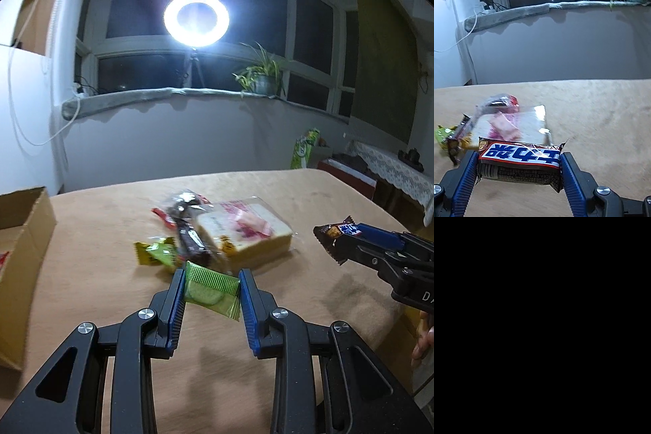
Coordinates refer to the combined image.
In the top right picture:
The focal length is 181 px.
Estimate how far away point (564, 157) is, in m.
0.107
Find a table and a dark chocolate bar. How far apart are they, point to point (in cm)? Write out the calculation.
Table: at (633, 135), depth ≈ 21.8 cm
Dark chocolate bar: at (520, 165), depth ≈ 10.5 cm
Gap across the image ≈ 16.6 cm
Depth gap = 21.8 - 10.5 = 11.3 cm
Straight-line distance = √(gap across the image² + depth gap²) = √(16.6² + 11.3²) = 20.1 cm
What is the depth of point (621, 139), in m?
0.218
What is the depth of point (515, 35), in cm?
78.3
